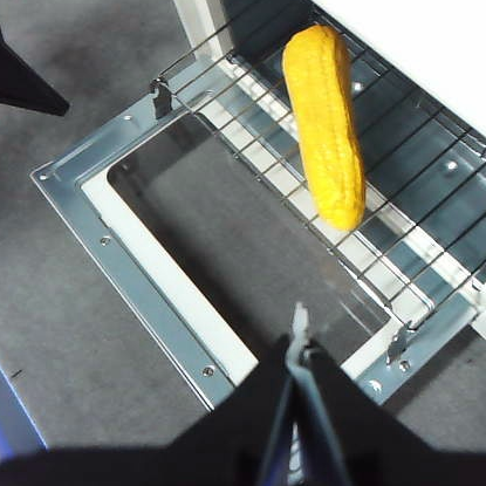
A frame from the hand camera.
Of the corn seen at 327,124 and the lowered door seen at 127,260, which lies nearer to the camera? The corn.
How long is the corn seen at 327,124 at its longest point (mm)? 127 millimetres.
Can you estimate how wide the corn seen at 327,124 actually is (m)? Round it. 0.03 metres.
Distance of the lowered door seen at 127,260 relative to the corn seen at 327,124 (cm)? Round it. 16 centimetres.
